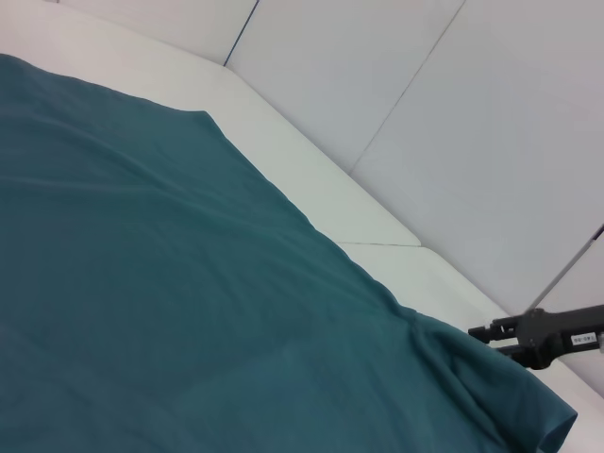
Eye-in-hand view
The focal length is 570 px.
<question>Could you estimate how far the shirt @ <188, 284> is from the camera?
A) 1.565 m
B) 1.028 m
C) 0.675 m
D) 0.443 m</question>
<answer>D</answer>
<question>Work out how much farther point <439, 33> lies from the camera than point <89, 120> does.
A) 0.070 m
B) 0.314 m
C) 0.148 m
D) 0.033 m</question>
<answer>B</answer>
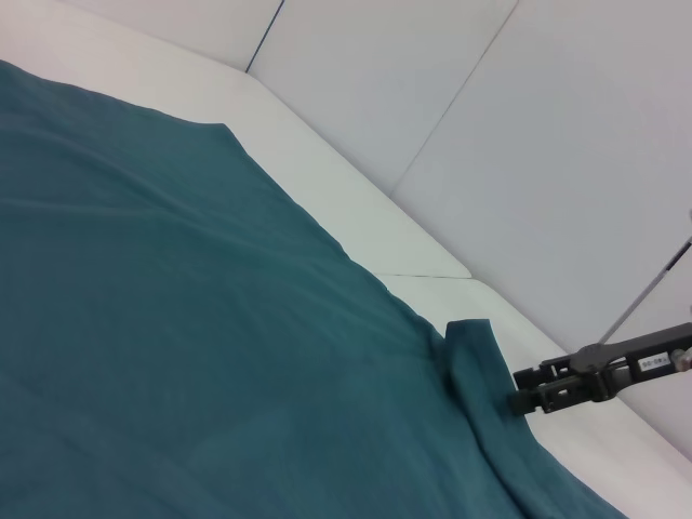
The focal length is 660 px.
<question>Could you estimate how far point <141, 249> is from the camera?
A) 0.476 m
B) 0.240 m
C) 0.943 m</question>
<answer>A</answer>
<question>Work out how much farther the white wall @ <519, 129> lies from the camera than point <227, 186> does.
A) 0.218 m
B) 0.109 m
C) 0.871 m
D) 0.436 m</question>
<answer>A</answer>
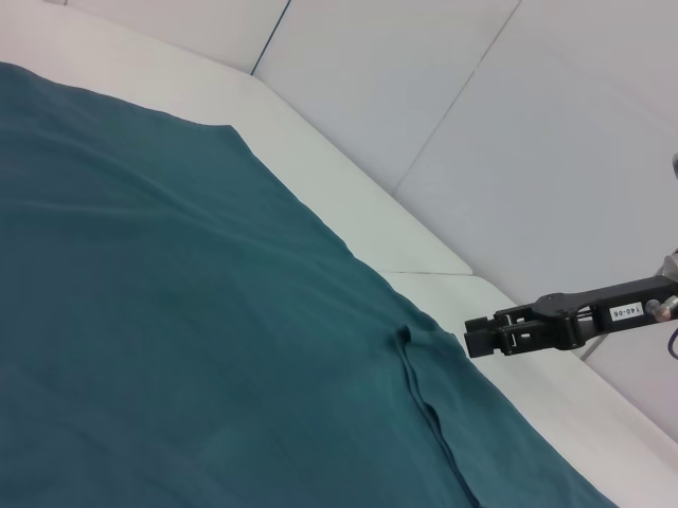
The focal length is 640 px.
<question>Could you estimate how far the white wall @ <477, 127> is from the camera?
A) 0.478 m
B) 0.245 m
C) 0.125 m
D) 0.934 m</question>
<answer>D</answer>
<question>Work out how much farther point <572, 51> lies from the camera than point <204, 316> does.
A) 0.155 m
B) 0.250 m
C) 0.403 m</question>
<answer>C</answer>
